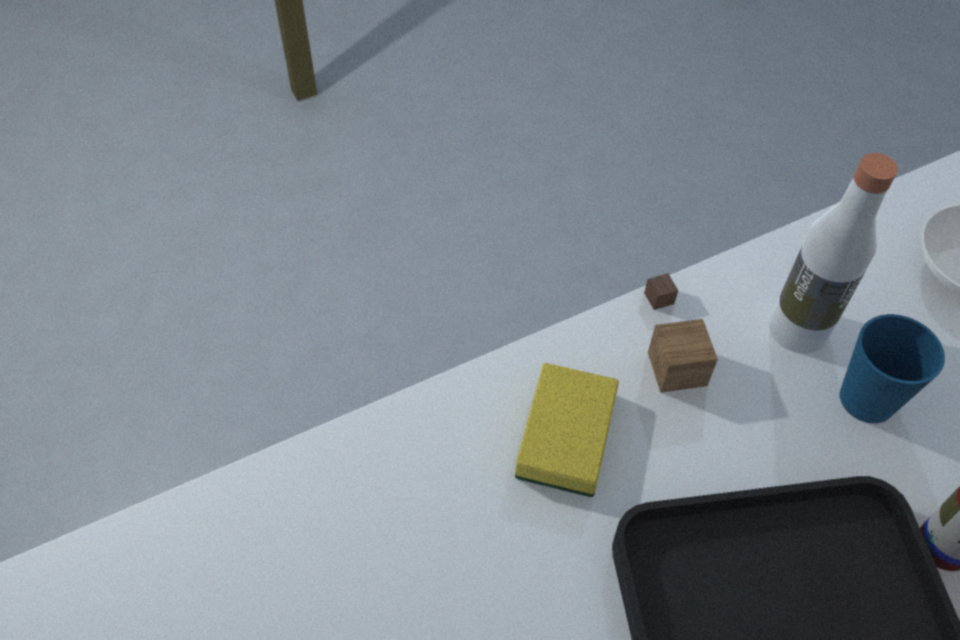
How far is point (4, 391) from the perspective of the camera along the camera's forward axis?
1694 mm

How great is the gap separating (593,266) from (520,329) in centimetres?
21.1

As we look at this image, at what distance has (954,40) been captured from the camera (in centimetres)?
229.9

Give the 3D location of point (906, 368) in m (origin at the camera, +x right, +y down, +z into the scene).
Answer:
(0.399, 0.045, 0.898)

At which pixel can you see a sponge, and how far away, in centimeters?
(567, 430), 86.7 centimeters

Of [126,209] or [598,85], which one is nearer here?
[126,209]

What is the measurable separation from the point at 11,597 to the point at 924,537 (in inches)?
30.44

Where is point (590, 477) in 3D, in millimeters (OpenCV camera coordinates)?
(97, 138, 841)

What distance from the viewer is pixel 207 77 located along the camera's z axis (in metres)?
2.183

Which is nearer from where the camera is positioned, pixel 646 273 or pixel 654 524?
pixel 654 524

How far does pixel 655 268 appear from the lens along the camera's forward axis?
187.8cm

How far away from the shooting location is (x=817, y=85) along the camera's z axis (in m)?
2.198

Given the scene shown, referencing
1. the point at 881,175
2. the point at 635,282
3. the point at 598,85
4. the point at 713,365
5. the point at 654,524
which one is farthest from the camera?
the point at 598,85

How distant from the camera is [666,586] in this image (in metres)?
0.810

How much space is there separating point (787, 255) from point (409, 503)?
48.7cm

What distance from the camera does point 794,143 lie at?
6.845 feet

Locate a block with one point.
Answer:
[682, 355]

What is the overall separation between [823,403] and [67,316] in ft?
4.601

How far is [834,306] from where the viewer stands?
2.923 feet
